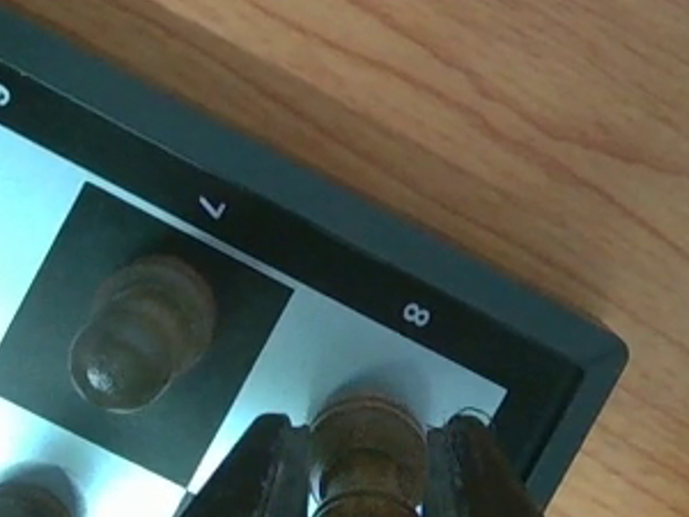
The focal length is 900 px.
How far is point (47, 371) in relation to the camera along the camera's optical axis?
0.408ft

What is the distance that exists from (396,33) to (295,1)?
0.053 ft

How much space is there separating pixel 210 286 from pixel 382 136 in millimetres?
35

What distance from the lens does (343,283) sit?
124 millimetres

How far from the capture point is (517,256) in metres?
0.141

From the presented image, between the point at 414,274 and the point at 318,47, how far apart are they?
0.038 metres

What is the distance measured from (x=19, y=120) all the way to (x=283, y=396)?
0.168 ft

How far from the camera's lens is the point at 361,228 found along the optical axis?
12.3 centimetres

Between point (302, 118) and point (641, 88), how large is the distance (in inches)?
2.09

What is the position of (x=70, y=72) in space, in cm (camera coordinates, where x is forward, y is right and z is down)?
(11.7, -3.6, -2.5)

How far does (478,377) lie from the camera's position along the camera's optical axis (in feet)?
0.418

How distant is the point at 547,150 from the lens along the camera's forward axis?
13.8 cm

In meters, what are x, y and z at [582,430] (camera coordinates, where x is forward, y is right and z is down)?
(0.130, 0.034, 0.024)

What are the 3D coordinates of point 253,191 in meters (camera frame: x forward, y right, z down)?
(0.121, -0.012, -0.009)

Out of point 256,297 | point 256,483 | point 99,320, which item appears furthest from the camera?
point 256,297

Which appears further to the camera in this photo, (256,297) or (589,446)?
(589,446)

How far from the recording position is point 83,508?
0.421ft

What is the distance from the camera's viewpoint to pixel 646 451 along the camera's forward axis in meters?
0.148

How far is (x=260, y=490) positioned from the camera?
7.5cm

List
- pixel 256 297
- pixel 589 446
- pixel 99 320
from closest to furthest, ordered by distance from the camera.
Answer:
1. pixel 99 320
2. pixel 256 297
3. pixel 589 446

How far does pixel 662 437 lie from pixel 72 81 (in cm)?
10.6

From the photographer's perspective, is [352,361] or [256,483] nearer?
[256,483]

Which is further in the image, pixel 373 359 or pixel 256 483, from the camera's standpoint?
pixel 373 359
